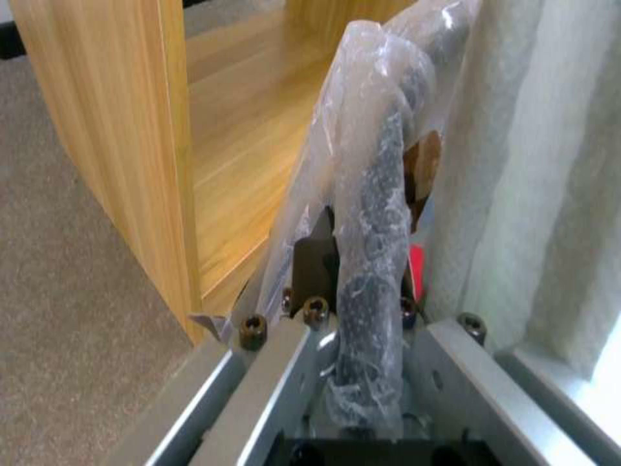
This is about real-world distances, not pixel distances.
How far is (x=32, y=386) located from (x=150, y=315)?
0.496 ft

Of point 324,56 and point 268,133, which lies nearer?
point 268,133

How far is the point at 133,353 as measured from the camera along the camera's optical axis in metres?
0.452

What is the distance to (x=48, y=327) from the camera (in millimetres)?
445

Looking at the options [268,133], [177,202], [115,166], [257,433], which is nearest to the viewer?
[257,433]

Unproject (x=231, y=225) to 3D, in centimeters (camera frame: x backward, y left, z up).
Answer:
(-47.3, 11.7, 1.1)

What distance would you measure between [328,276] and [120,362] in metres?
0.444

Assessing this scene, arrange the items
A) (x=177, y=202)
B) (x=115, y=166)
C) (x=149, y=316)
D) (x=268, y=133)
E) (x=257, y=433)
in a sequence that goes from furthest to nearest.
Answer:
(x=268, y=133), (x=149, y=316), (x=115, y=166), (x=177, y=202), (x=257, y=433)

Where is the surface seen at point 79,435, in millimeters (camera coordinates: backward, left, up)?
(-394, 291, -190)

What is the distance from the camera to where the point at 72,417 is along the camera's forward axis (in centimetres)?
40.1

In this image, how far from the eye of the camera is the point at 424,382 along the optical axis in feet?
0.298

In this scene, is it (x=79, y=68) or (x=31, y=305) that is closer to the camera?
(x=79, y=68)

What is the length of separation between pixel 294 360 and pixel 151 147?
0.264 metres

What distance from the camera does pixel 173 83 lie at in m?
0.226

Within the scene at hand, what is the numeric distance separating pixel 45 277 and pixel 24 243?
6.4 centimetres

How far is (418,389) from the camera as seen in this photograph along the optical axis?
0.304 ft

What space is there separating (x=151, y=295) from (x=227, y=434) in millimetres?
491

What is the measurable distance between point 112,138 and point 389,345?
0.376 m

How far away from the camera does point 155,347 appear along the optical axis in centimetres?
46.2

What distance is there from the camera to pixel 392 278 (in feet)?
0.331

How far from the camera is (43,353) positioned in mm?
429

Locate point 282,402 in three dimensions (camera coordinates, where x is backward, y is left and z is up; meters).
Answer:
(-0.075, 0.006, -0.030)

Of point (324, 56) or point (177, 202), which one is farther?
point (324, 56)
